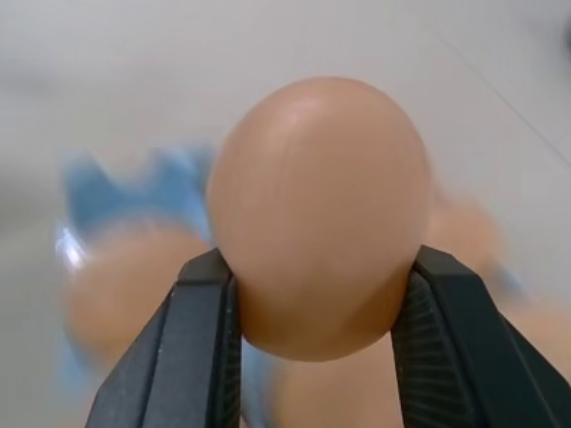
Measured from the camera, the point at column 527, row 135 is 36.4 centimetres away.
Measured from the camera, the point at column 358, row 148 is 8.0 centimetres away.
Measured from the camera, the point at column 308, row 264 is 7.9 centimetres away.
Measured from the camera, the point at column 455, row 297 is 7.4 centimetres away.
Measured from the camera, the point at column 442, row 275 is 7.8 centimetres away.
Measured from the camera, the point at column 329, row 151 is 7.9 centimetres away.
